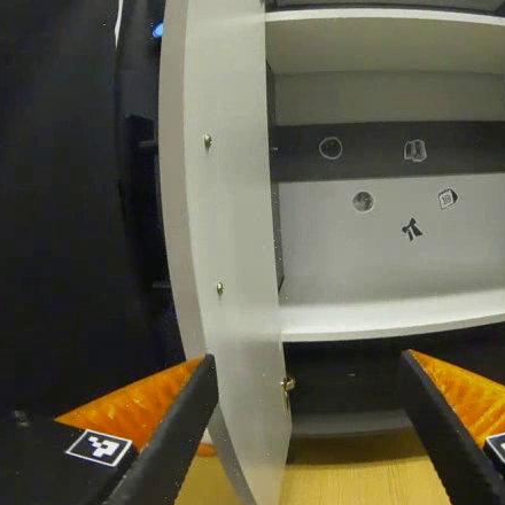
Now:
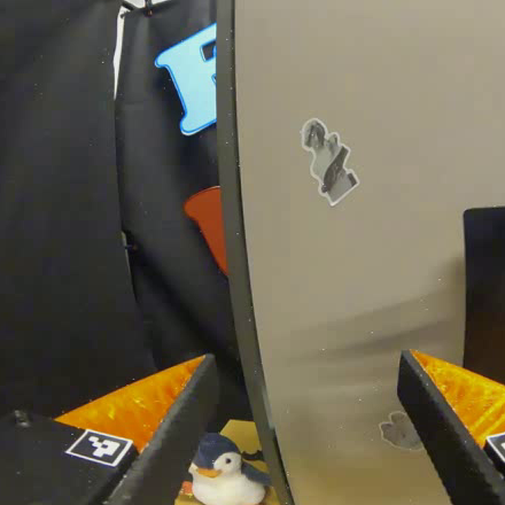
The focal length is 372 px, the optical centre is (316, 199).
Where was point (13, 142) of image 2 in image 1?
[25, 102]
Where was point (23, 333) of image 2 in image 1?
[25, 278]
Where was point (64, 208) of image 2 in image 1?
[67, 162]
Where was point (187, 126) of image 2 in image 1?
hidden
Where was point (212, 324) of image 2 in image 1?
hidden
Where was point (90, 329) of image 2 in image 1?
[85, 277]
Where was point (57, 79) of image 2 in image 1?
[65, 46]
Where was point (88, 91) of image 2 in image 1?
[92, 57]
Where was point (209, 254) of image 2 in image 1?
hidden
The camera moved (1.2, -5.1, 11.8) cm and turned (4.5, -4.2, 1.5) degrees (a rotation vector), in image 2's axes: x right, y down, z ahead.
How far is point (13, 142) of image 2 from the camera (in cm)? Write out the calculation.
In image 1: (25, 102)
Lens distortion: too large to triangulate
Depth by eye ~ 59.6 cm
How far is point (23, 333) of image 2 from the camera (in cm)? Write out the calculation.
In image 1: (25, 278)
Lens distortion: too large to triangulate
Depth by eye ~ 57.7 cm
